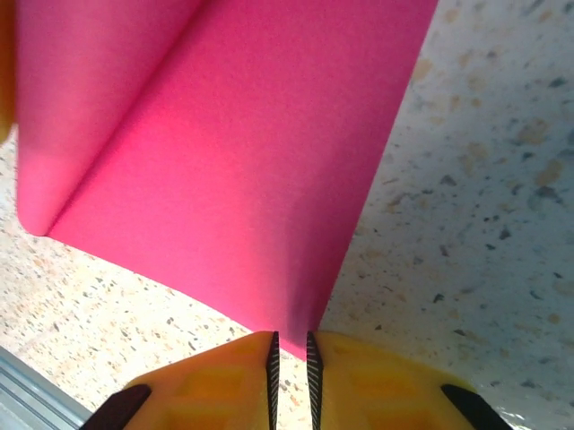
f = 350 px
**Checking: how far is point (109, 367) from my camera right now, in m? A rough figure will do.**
0.16 metres

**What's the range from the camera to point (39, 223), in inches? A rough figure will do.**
5 inches

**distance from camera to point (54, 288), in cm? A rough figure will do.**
16 centimetres

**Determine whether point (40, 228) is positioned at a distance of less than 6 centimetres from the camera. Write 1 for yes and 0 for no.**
0

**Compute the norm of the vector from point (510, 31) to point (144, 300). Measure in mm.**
126 millimetres

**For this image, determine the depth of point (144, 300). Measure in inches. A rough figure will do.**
5 inches

